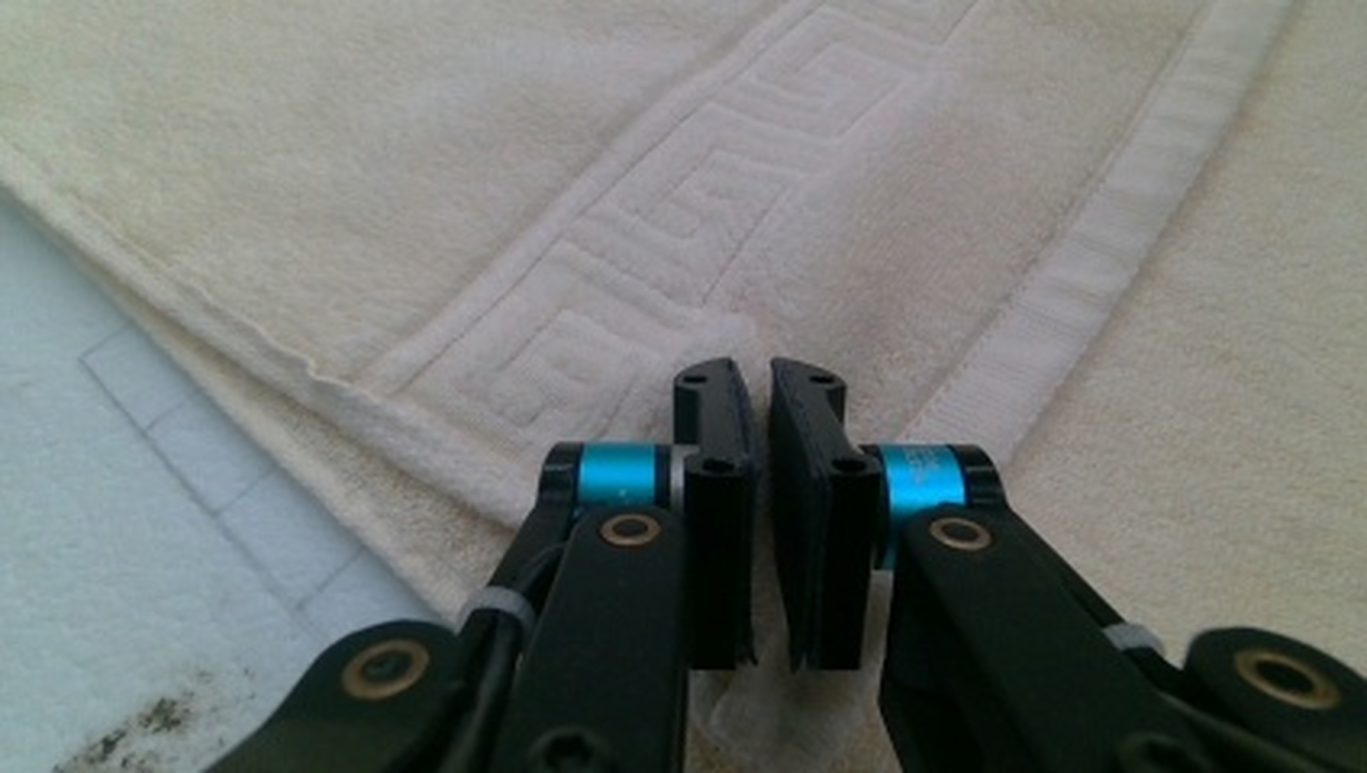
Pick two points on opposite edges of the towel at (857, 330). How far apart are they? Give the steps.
True size: about 22.8 cm
Edge pixels: (153, 330), (1349, 330)
Size in the image = 1349 - 153 = 1196 px
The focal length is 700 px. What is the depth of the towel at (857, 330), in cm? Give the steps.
Depth = focal length * true size / size in the image = 700 * 22.8 / 1196 = 13.3 cm
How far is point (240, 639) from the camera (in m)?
0.105
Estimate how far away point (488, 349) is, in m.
0.130
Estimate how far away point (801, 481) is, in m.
0.083
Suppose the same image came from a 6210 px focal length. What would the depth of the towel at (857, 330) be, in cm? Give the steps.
Depth = focal length * true size / size in the image = 6210 * 22.8 / 1196 = 118.4 cm
